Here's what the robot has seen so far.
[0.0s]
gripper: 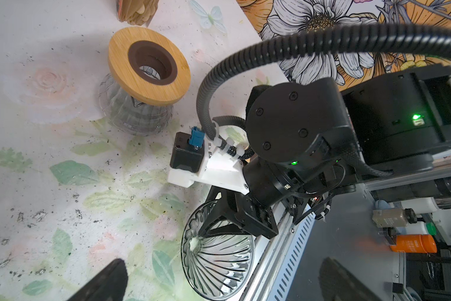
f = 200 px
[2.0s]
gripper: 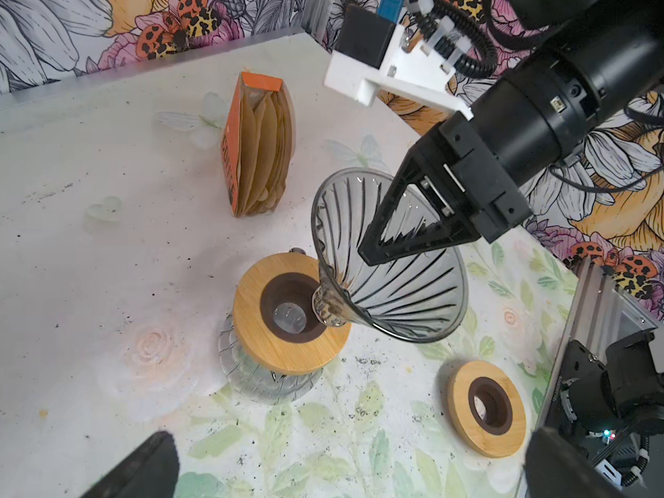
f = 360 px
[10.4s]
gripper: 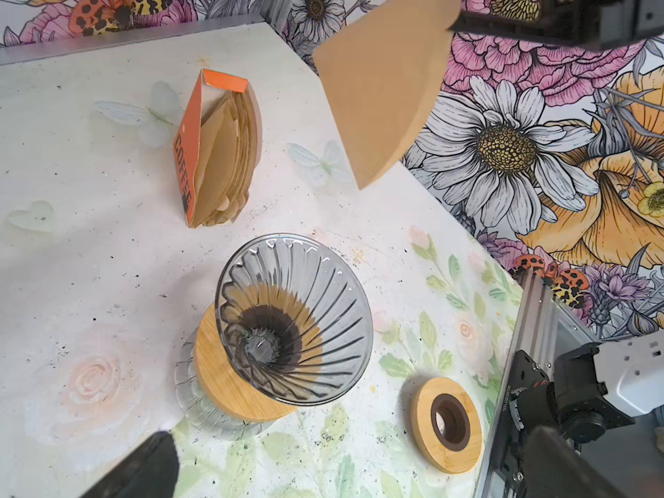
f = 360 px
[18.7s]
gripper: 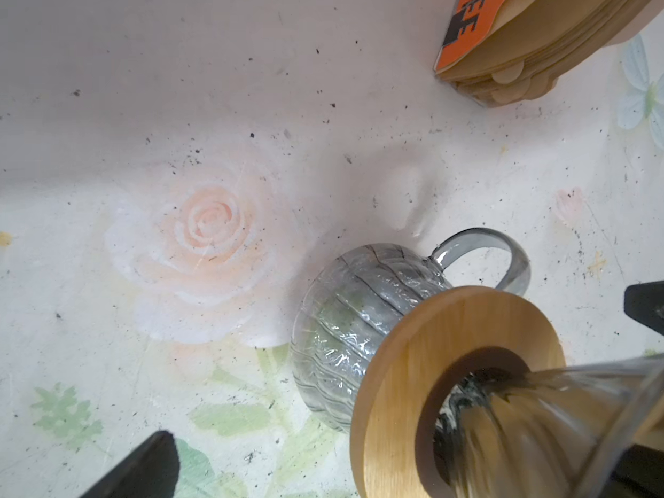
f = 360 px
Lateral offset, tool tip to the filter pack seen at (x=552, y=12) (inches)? 4.5 to the right
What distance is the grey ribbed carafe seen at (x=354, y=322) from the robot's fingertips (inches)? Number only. 3.3
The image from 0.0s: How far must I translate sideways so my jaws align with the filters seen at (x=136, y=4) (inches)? 6.0 to the left
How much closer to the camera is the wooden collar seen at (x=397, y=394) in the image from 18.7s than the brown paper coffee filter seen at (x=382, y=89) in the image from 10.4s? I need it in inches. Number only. 4.6
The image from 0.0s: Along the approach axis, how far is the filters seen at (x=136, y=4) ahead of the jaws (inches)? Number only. 14.7
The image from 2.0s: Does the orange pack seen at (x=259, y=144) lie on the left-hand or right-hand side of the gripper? left
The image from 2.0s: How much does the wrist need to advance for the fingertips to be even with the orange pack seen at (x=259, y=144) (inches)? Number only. 14.8
